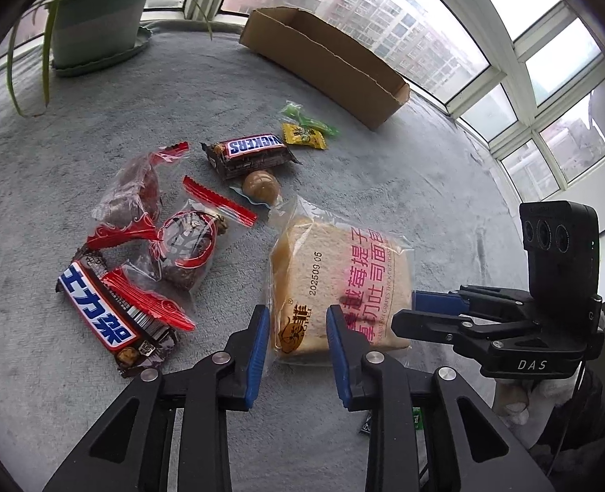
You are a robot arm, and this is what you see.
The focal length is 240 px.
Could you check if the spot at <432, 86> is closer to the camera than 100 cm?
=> Yes.
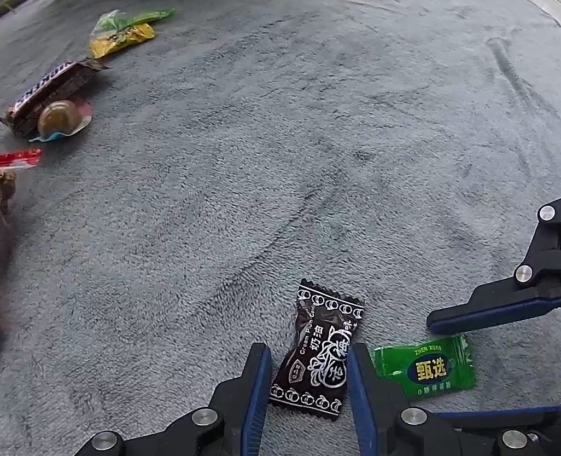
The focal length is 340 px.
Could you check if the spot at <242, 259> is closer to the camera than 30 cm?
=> Yes.
